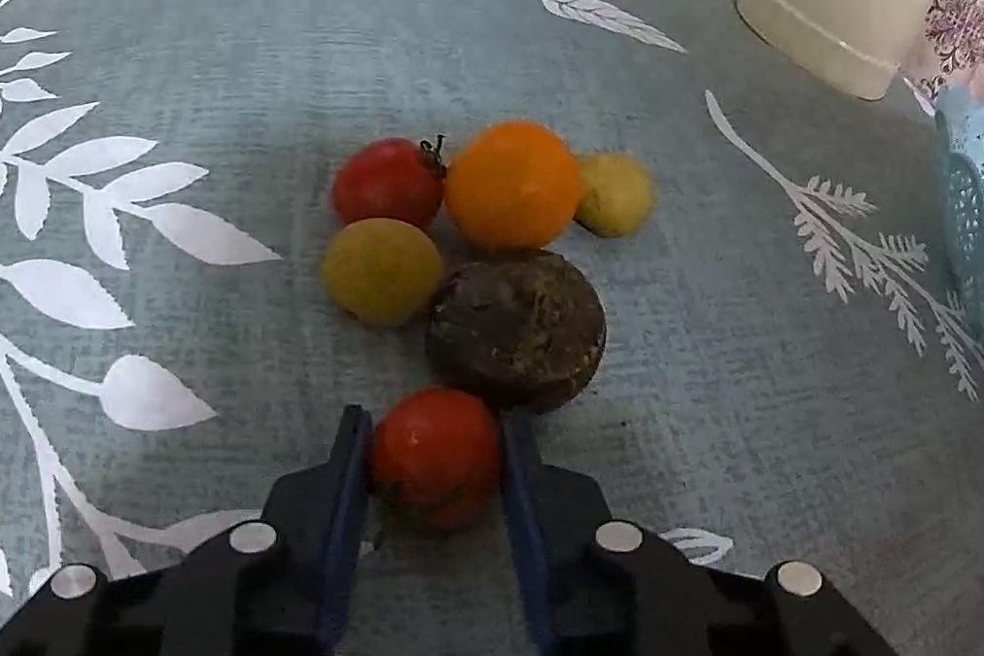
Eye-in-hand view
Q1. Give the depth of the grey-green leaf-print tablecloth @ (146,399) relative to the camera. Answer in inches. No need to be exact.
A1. About 5 in from the camera.

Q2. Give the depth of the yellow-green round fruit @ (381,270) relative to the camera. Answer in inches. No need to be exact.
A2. About 5 in from the camera.

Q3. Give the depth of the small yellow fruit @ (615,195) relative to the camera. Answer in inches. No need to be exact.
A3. About 7 in from the camera.

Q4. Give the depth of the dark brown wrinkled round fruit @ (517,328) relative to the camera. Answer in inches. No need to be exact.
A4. About 5 in from the camera.

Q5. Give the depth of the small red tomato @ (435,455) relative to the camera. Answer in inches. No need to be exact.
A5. About 4 in from the camera.

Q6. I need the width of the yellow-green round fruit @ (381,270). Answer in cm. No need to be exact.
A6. 3 cm, roughly.

